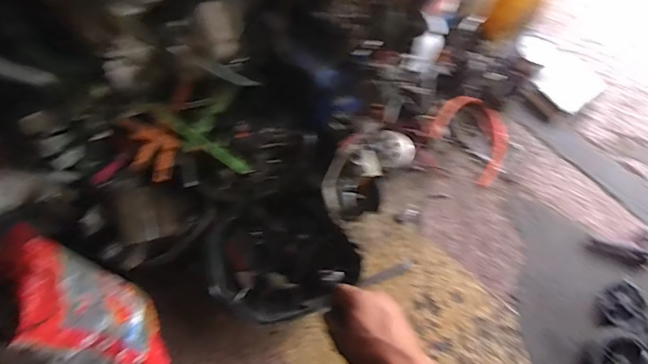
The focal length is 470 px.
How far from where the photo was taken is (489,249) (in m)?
1.431

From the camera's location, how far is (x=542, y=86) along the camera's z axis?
155.2cm

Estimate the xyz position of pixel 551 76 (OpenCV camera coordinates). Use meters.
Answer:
(0.759, -0.350, 1.532)

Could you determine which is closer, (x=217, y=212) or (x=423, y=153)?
(x=217, y=212)

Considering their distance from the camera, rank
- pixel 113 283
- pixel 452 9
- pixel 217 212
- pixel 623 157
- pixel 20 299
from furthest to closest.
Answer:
pixel 623 157 → pixel 452 9 → pixel 217 212 → pixel 113 283 → pixel 20 299

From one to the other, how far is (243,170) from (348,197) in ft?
0.930

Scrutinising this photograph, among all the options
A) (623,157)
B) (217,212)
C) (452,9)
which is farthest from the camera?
(623,157)

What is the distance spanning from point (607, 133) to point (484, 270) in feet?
2.187

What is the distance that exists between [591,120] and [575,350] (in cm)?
73.9

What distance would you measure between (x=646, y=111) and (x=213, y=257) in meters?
1.473

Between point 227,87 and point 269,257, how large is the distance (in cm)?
47.9

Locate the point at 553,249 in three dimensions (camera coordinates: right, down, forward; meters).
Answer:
(0.740, 0.216, 1.492)

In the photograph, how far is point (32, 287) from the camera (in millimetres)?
893

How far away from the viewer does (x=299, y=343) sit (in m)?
1.318

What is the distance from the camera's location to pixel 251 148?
1.205 m

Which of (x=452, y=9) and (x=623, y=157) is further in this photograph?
(x=623, y=157)

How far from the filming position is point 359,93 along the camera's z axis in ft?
4.136

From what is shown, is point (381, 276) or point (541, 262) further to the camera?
point (541, 262)

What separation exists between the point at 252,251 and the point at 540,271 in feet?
3.037

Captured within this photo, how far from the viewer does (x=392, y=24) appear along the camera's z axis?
918 millimetres

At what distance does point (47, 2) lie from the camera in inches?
28.91

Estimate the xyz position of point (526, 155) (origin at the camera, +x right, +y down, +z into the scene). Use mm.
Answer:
(658, -85, 1500)

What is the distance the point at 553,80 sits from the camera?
1.534m
